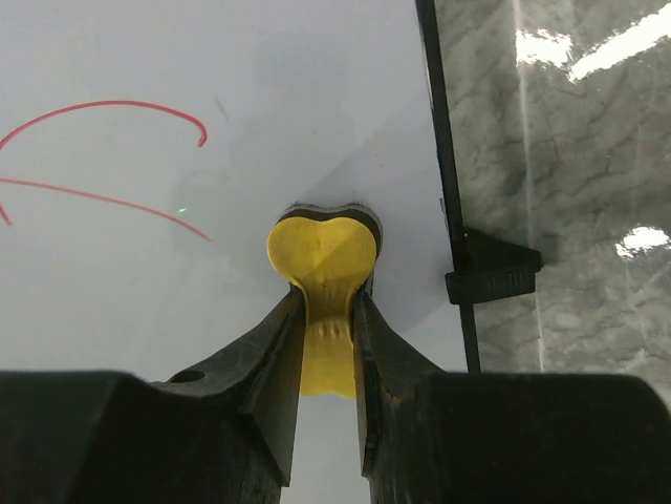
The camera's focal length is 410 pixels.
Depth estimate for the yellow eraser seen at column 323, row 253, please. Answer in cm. 13.4 centimeters
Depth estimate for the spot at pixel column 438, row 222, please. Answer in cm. 15.6 centimeters
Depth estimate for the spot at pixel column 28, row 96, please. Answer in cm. 13.4 centimeters
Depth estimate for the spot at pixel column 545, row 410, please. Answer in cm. 3.1 centimeters
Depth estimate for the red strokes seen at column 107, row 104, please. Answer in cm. 13.7 centimeters
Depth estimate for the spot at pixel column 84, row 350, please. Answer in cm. 17.9 centimeters
